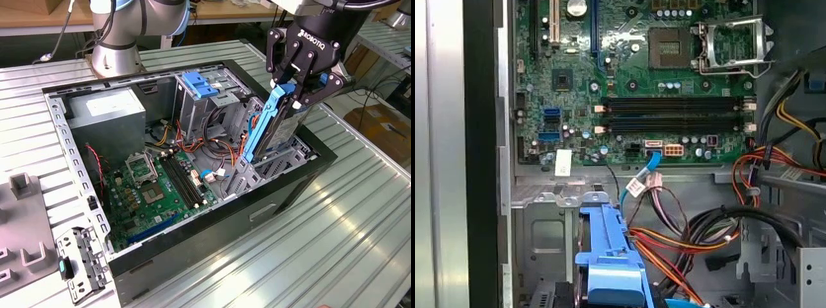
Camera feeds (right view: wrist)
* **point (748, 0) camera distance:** 40.7 centimetres
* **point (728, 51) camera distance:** 40.8 centimetres
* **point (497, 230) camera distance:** 24.1 centimetres
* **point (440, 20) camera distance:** 39.9 centimetres
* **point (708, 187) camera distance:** 42.3 centimetres
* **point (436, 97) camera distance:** 40.2 centimetres
